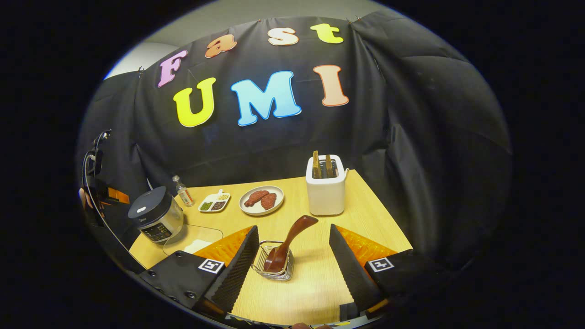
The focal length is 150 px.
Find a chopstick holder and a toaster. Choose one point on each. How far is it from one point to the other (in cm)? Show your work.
Chopstick holder: pixel (274, 267), depth ≈ 22.7 cm
Toaster: pixel (325, 192), depth ≈ 42.9 cm
Difference across the image ≈ 19.7 cm
Depth difference = 42.9 - 22.7 = 20.2 cm
Total distance = √(difference across the image² + depth difference²) = √(19.7² + 20.2²) = 28.2 cm
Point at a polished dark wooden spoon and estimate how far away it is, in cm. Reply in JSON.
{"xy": [293, 232], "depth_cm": 26.8}
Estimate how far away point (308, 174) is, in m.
0.463
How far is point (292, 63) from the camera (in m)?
0.655
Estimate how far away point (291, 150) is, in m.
0.841
